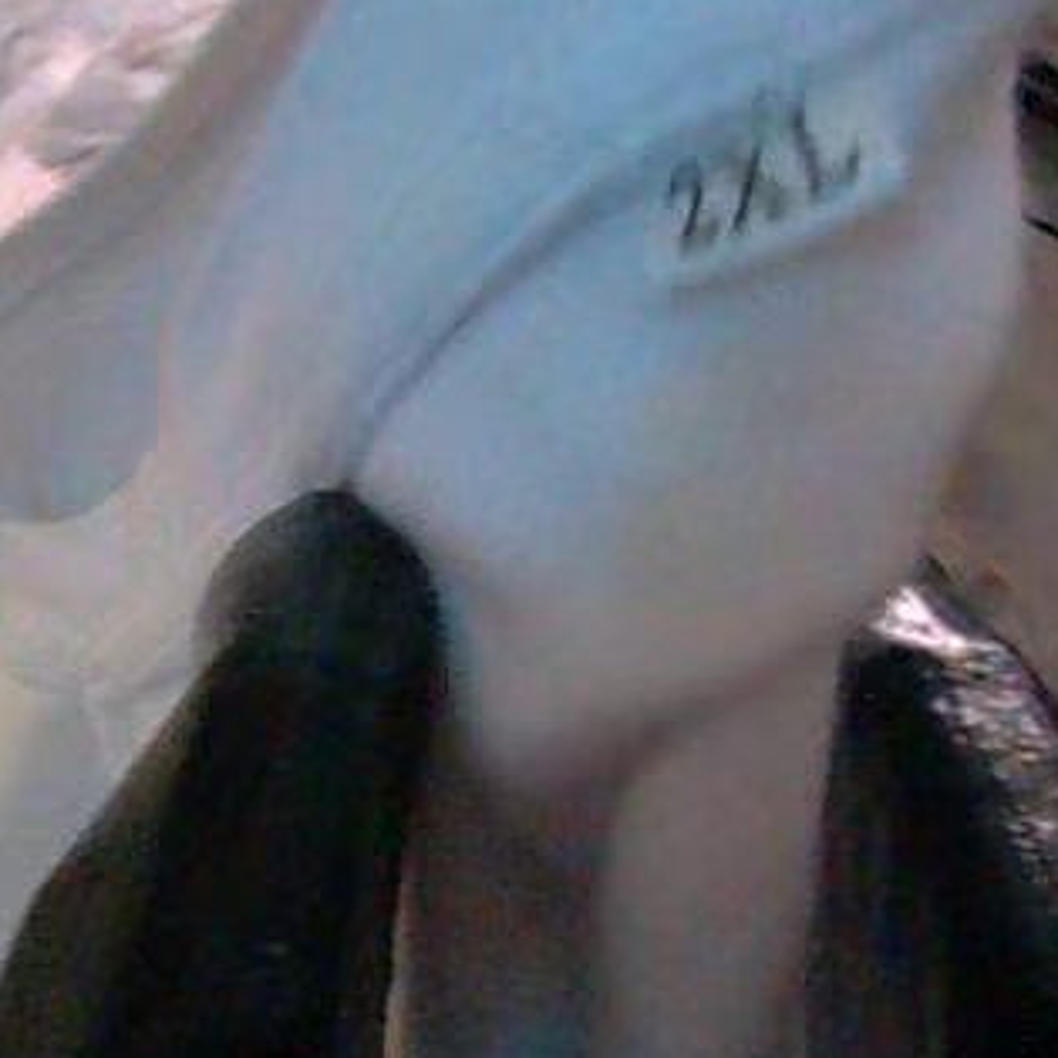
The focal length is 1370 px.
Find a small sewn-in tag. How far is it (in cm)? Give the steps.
Position in the image: (806, 160)
Edges: (650, 267), (870, 116)
Size in pixels = √((870 - 650)² + (267 - 116)²) = 267 px
Actual size ≈ 1.3 cm
Distance = focal length · actual size / size in pixels = 1370 · 1.3 / 267 = 6.7 cm
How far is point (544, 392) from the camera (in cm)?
7.6
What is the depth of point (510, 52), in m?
0.08
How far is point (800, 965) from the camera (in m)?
0.08
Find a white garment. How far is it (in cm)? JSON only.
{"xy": [567, 217], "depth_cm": 7.6}
